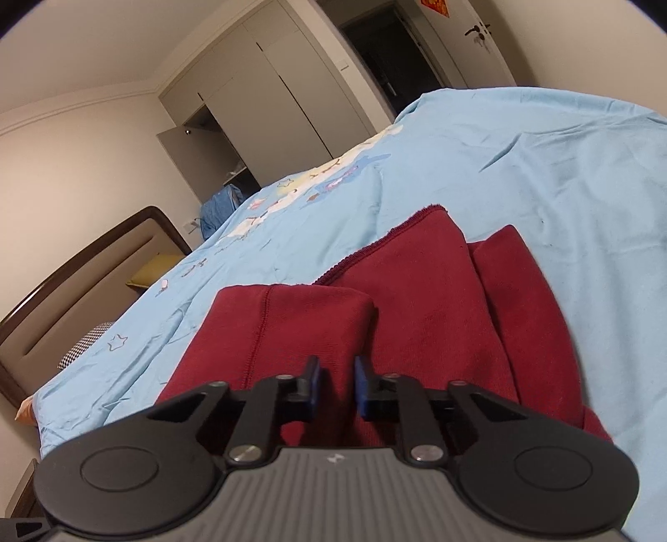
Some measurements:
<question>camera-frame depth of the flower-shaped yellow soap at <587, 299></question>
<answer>I don't see any flower-shaped yellow soap in this image.</answer>
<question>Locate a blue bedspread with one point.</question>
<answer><521, 167></answer>
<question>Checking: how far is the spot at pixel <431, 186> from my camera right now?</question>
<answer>About 37.6 centimeters from the camera.</answer>
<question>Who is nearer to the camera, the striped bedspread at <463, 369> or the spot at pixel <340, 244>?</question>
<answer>I can't find the striped bedspread in this picture.</answer>
